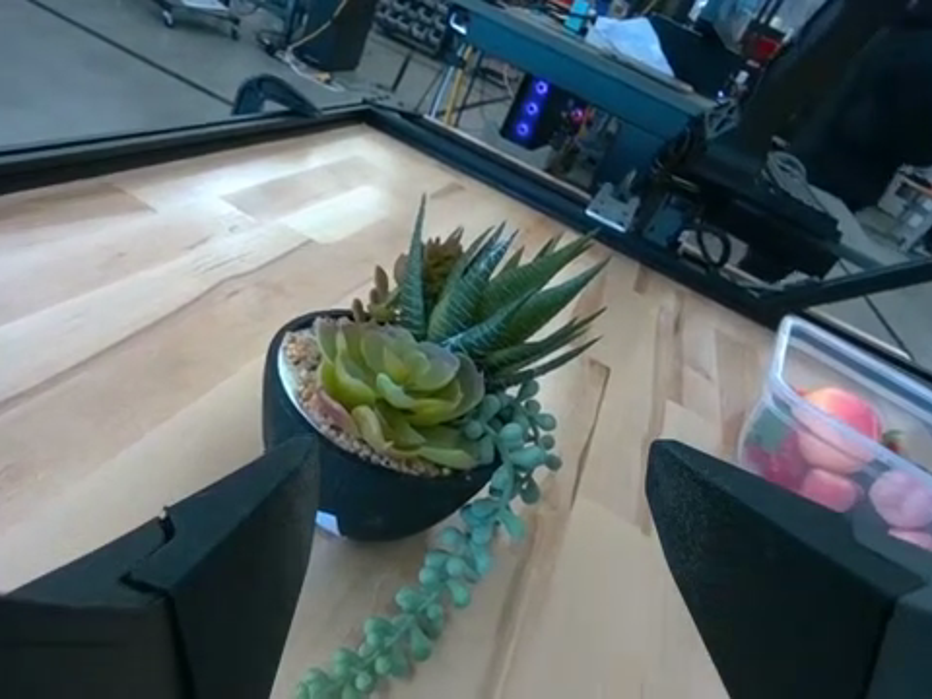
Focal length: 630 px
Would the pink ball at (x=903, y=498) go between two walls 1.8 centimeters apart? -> nope
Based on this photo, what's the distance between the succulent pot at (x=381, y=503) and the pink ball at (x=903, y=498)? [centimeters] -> 30.8 centimeters
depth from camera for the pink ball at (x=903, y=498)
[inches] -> 13.6 inches
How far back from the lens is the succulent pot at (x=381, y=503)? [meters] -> 0.218 meters
